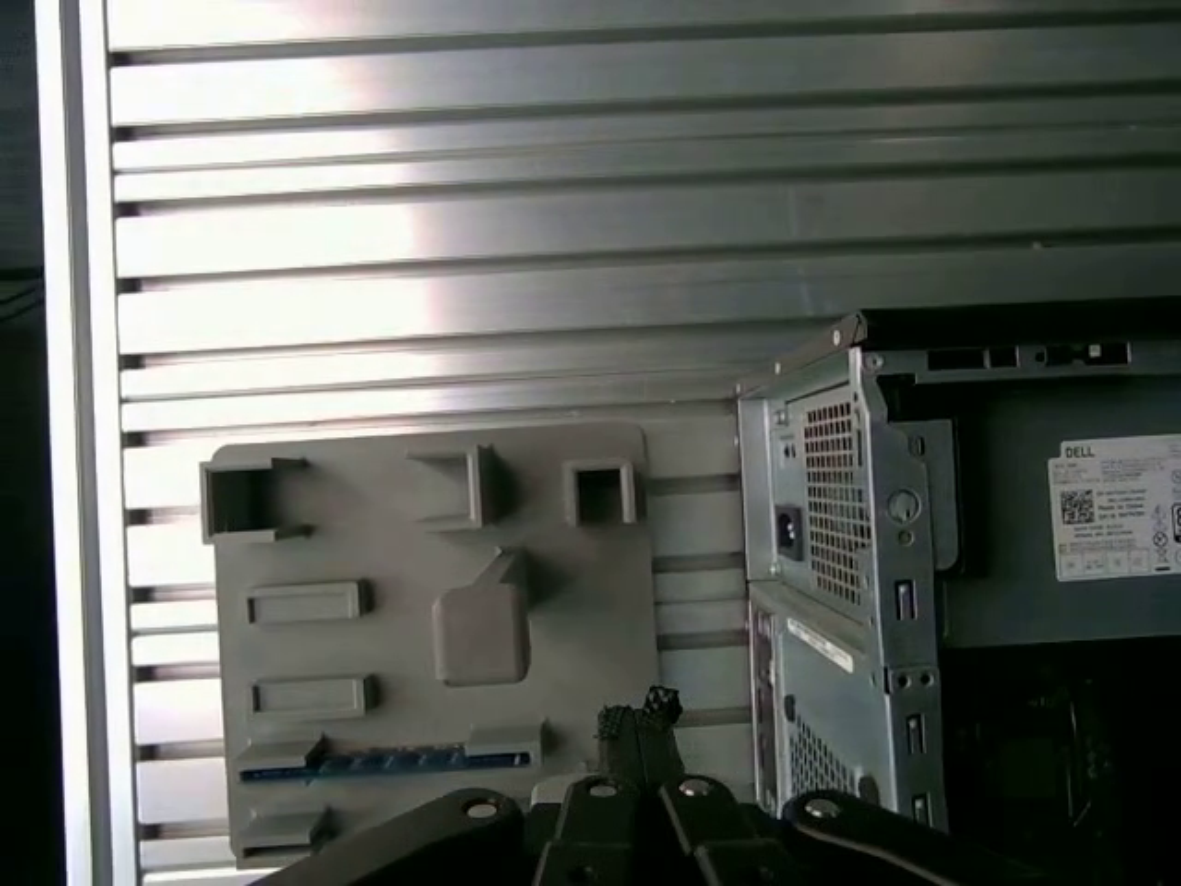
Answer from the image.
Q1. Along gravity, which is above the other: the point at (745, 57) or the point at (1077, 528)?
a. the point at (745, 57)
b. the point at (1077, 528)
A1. b. the point at (1077, 528)

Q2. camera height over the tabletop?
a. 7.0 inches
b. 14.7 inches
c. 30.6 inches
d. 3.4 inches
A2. b. 14.7 inches

